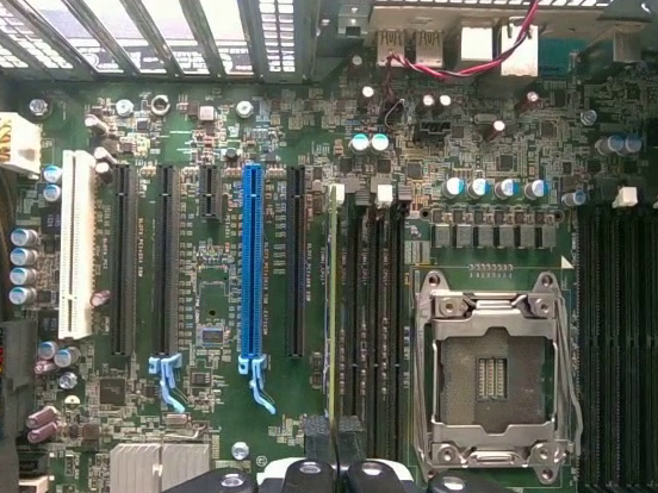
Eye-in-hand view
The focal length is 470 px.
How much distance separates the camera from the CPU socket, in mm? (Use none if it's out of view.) 229
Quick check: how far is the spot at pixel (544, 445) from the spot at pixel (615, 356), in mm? 56
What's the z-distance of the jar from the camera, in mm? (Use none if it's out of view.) none
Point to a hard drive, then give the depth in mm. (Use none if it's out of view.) none
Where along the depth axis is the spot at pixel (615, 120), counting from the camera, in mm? 241
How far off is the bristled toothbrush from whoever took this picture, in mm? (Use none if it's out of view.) none
